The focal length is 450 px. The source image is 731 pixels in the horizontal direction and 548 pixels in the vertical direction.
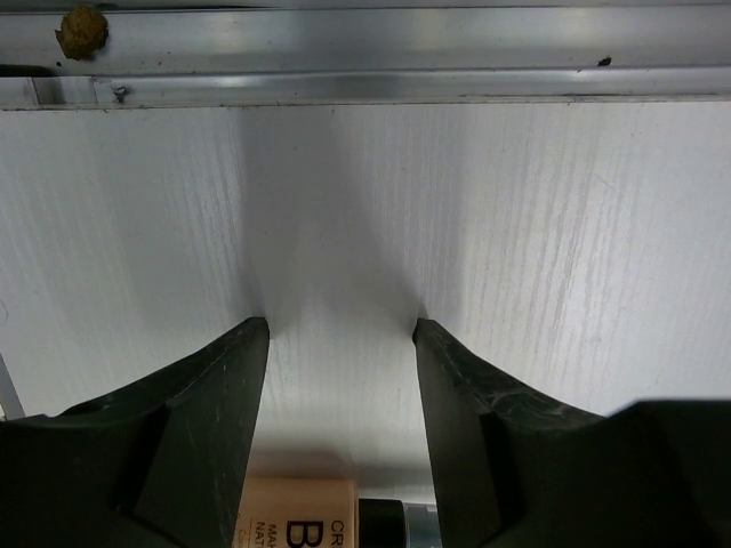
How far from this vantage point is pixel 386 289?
14.4 centimetres

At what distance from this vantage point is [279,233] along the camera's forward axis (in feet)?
0.449

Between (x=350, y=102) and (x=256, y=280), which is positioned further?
(x=256, y=280)

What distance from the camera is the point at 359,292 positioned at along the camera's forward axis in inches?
5.70

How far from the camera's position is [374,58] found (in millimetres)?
151

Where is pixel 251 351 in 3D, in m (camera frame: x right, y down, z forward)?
(-0.031, 0.021, 0.130)

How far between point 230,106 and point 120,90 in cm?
4.1

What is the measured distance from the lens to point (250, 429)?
0.128 m

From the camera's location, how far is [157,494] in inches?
2.82

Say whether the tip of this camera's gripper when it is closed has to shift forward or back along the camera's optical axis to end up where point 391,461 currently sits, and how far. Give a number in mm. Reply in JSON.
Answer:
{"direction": "forward", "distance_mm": 25}

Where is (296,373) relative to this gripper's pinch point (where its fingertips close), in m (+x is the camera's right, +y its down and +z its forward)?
(-0.016, 0.017, 0.009)

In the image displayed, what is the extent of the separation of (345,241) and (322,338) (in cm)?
3.6

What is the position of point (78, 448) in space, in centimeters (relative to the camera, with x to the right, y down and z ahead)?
(-3.3, 2.0, 5.2)

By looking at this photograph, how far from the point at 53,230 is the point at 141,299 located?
1.30 inches

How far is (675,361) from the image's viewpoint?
0.155 m

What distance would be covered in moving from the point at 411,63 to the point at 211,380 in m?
0.120

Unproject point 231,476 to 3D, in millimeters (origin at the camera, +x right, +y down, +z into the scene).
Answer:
(-31, 49, 111)

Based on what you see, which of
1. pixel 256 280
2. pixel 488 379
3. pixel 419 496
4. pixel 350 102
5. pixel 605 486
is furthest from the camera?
pixel 419 496

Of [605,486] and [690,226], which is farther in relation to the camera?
[690,226]

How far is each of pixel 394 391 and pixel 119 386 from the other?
100 millimetres

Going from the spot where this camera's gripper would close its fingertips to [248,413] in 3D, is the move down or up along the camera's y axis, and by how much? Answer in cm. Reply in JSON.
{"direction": "down", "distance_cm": 2.2}

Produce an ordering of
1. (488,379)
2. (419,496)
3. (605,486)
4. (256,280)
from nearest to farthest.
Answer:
(605,486)
(488,379)
(256,280)
(419,496)

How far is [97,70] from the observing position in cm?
16.0

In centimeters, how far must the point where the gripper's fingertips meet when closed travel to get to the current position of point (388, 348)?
1.8

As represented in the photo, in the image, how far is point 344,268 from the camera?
141mm

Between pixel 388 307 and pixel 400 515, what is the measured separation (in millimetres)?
71

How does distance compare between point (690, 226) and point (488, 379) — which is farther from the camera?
point (690, 226)
